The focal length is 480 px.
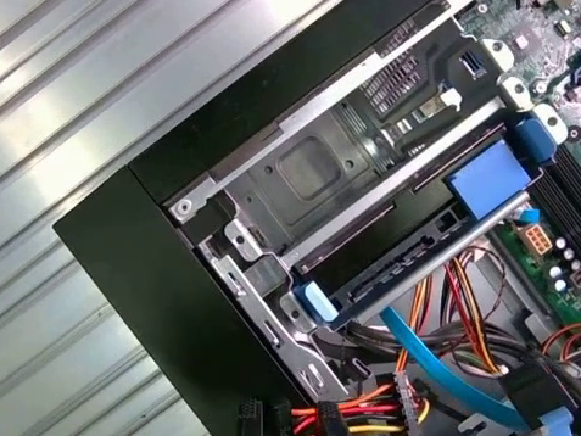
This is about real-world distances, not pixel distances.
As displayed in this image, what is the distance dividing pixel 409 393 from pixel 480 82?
0.128 metres

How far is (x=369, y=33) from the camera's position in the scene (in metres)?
0.173

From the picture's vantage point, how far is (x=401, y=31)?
0.178m

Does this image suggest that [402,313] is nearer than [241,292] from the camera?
No

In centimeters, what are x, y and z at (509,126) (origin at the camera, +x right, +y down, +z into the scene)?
(8.6, -3.6, 19.6)

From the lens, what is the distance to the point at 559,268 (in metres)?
0.336

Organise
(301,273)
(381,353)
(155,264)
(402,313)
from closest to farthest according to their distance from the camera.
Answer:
(155,264), (301,273), (381,353), (402,313)

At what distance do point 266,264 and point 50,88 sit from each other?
0.804 ft

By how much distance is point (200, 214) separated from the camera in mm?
173

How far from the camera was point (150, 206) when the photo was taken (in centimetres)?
16.8

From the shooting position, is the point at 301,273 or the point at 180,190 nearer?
the point at 180,190

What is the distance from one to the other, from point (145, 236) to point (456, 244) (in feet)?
0.405

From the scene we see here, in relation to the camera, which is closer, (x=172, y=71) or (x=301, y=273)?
(x=301, y=273)

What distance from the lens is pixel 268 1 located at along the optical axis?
347 millimetres

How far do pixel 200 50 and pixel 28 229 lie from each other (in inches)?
7.05

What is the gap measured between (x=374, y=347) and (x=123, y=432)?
19.9 centimetres

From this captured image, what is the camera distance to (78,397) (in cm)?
33.5

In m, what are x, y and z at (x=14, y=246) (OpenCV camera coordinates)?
(-0.201, 0.021, 0.335)

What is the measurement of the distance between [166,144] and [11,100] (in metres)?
0.237

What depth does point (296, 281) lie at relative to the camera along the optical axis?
0.193 meters

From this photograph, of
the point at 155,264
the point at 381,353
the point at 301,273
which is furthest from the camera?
the point at 381,353

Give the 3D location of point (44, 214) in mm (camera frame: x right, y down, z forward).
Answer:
(-178, -2, 337)

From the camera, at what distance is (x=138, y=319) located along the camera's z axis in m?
0.168
